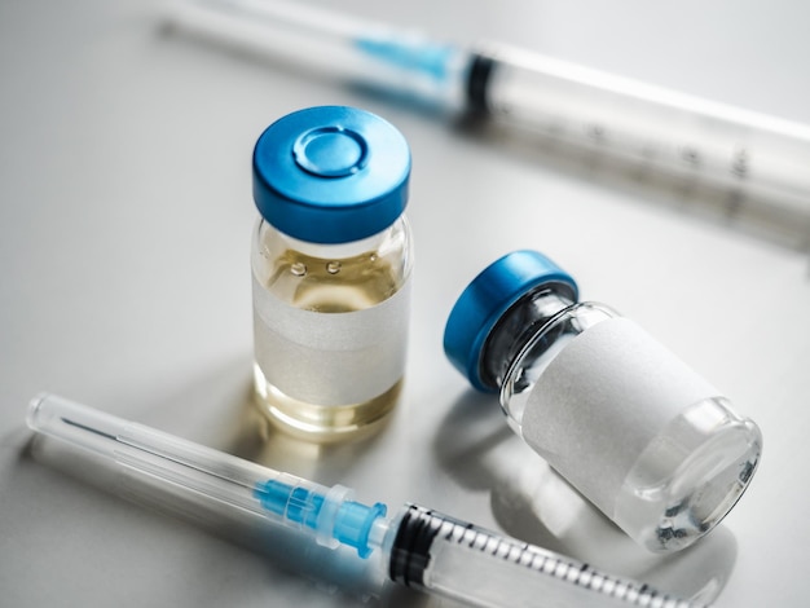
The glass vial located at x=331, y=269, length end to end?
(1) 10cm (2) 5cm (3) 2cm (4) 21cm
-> 2
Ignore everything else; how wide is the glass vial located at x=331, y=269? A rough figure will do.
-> 2cm
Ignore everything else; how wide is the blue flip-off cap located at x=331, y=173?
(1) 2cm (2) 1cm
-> 1
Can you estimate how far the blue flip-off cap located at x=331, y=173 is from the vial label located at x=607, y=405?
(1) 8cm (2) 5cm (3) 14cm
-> 2
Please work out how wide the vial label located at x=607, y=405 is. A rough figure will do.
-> 2cm
